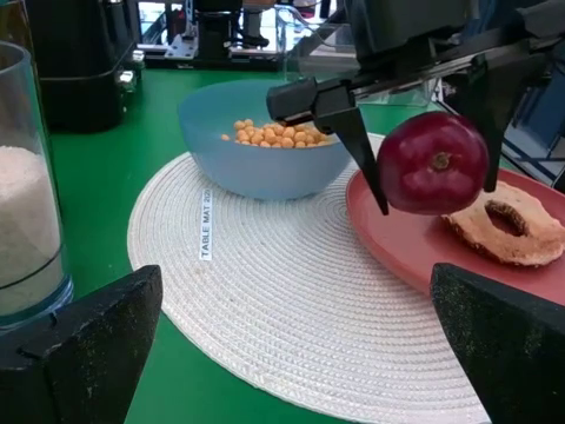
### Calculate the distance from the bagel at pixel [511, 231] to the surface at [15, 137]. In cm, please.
34.9 cm.

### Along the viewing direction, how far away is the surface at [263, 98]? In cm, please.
42.7 cm.

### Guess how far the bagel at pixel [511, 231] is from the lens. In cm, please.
32.2 cm.

